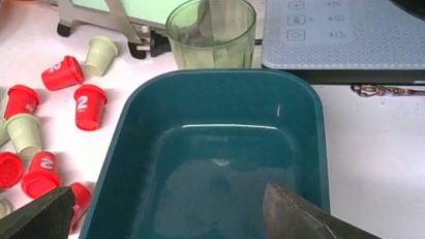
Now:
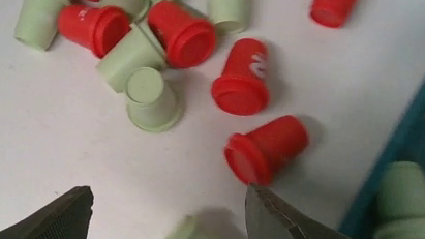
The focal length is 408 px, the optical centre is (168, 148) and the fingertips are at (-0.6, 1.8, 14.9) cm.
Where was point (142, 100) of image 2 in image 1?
out of view
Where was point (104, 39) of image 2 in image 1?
out of view
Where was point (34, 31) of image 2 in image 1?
out of view
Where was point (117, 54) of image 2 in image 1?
out of view
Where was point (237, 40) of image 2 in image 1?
[33, 156]
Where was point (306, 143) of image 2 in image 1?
[90, 196]
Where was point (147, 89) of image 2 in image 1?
out of view
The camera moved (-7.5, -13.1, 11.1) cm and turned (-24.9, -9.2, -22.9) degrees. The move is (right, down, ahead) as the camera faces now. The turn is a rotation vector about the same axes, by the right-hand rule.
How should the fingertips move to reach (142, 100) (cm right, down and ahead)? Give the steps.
Match in image 1: out of view, so can't triangulate
Depth ~ 23.8 cm
Right of the camera = (x - centre x) * depth / focal length = (142 - 168) * 23.8 / 408 = -1.5 cm
Down from the camera = (y - centre y) * depth / focal length = (100 - 148) * 23.8 / 408 = -2.8 cm
Offset = (right, down, depth) - fingertips = (-1.5, -2.8, 23.8) - (-0.6, 1.8, 14.9) = (-0.9, -4.6, 8.9) cm
Would the fingertips close on that exact spot? no
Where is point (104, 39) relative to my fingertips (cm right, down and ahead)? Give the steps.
Match in image 1: out of view, so can't triangulate
Depth ~ 26.9 cm
Right of the camera = (x - centre x) * depth / focal length = (104 - 168) * 26.9 / 408 = -4.2 cm
Down from the camera = (y - centre y) * depth / focal length = (39 - 148) * 26.9 / 408 = -7.2 cm
Offset = (right, down, depth) - fingertips = (-4.2, -7.2, 26.9) - (-0.6, 1.8, 14.9) = (-3.6, -9.0, 12.0) cm
Would the fingertips close on that exact spot? no
